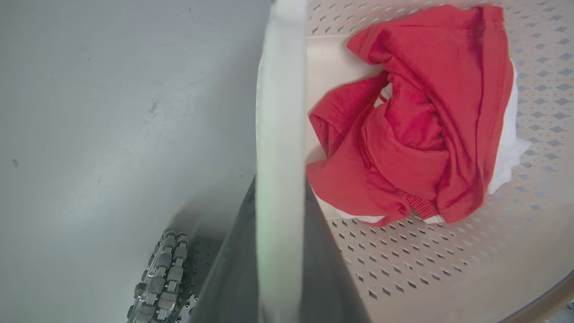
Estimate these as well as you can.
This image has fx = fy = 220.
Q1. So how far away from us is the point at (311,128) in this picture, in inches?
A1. 9.9 in.

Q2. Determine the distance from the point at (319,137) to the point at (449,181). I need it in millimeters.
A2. 140 mm.

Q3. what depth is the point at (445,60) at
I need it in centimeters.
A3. 20.2 cm.

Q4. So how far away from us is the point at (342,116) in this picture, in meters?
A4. 0.245 m.

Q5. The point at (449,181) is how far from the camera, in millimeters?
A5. 220 mm.

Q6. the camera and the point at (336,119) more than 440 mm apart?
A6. No.

